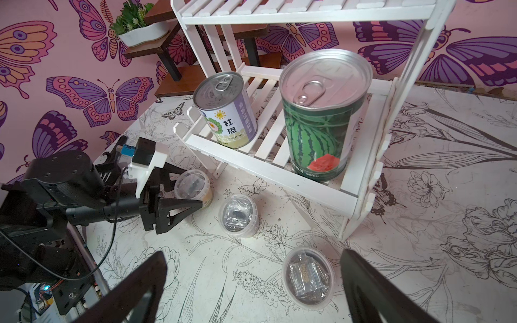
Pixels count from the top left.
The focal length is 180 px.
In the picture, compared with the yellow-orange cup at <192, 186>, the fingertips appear lower.
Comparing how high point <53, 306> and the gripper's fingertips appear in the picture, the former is lower.
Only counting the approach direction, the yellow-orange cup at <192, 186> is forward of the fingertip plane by 25.2 cm.
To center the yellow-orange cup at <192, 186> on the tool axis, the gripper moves 13.1 cm to the left and 12.9 cm down.
